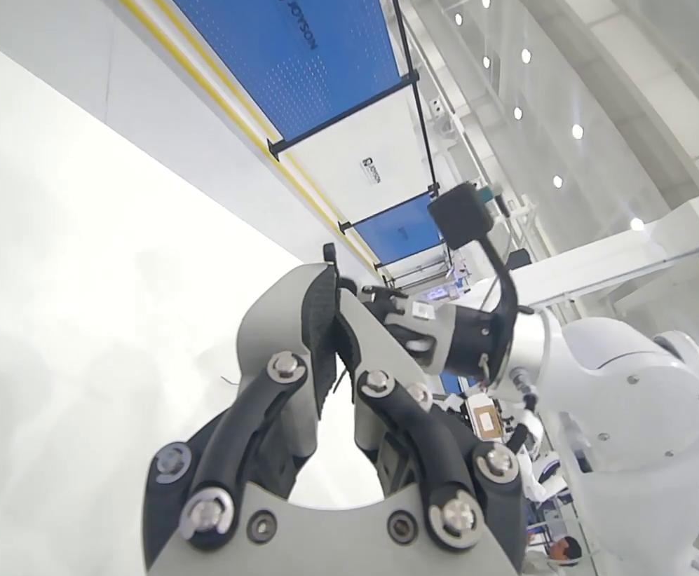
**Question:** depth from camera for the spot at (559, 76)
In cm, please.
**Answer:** About 413.4 cm.

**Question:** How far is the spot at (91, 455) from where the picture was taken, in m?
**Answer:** About 0.187 m.

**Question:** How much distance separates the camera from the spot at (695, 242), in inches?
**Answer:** About 133.8 in.

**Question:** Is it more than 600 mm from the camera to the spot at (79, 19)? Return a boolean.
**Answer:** True

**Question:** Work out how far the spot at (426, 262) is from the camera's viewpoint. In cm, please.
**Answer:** About 486.1 cm.

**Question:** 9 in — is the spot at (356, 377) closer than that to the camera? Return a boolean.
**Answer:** True

